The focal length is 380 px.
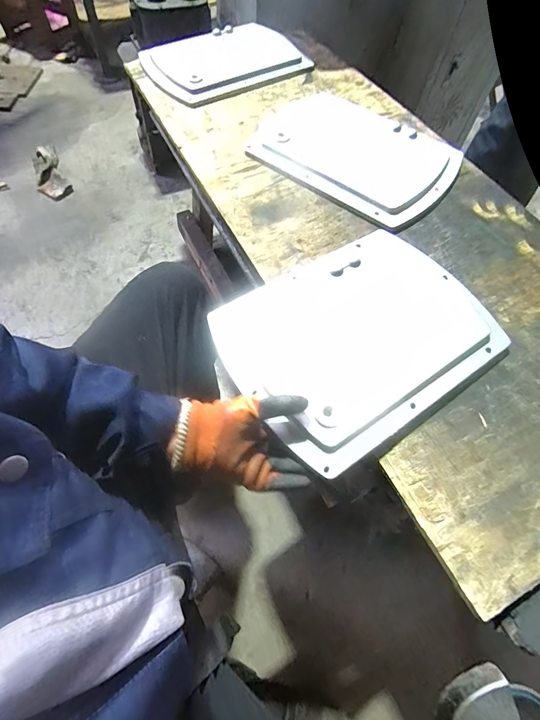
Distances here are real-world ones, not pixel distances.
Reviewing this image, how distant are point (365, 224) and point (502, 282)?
23.2 centimetres

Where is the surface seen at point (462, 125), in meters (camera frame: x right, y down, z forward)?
(0.634, -0.774, 1.238)

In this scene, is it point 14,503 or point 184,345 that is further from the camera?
point 184,345

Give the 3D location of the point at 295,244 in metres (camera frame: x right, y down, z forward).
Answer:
(0.042, -0.189, 0.611)

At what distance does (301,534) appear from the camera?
0.832 meters

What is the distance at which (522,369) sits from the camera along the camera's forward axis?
1.689 ft

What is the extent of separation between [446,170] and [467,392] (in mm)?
426

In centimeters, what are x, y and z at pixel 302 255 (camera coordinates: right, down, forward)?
(5.1, -16.8, 60.2)

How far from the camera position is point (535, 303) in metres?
0.569

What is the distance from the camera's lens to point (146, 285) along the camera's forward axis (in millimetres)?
506

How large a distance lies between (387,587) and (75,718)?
77.5 cm

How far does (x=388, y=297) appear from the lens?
0.544 m

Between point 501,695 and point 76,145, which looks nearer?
point 501,695

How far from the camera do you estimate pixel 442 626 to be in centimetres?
75.3

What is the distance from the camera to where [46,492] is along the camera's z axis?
201 millimetres

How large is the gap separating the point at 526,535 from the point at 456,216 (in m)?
0.494

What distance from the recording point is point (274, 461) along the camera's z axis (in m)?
0.438

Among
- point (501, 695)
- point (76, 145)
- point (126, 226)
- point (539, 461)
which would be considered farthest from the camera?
point (76, 145)

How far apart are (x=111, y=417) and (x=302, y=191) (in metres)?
0.519

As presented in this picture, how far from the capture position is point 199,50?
865mm

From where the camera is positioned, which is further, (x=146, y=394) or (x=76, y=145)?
(x=76, y=145)

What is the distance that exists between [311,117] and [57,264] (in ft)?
2.874

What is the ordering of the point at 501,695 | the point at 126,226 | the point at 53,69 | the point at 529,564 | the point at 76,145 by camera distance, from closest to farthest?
the point at 501,695 < the point at 529,564 < the point at 126,226 < the point at 76,145 < the point at 53,69
